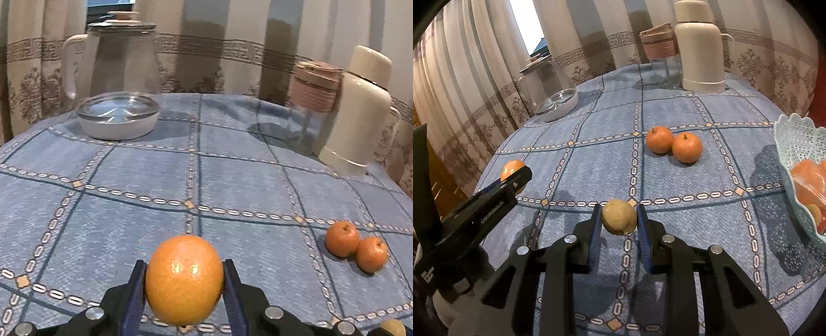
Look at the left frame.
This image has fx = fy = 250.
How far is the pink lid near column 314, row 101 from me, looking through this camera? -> 39.2 cm
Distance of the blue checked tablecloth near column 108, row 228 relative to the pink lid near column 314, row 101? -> 38.0 cm
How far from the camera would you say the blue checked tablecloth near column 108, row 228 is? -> 20.3 cm
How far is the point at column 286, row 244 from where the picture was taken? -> 22.8 cm
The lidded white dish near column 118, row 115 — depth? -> 38.0 cm
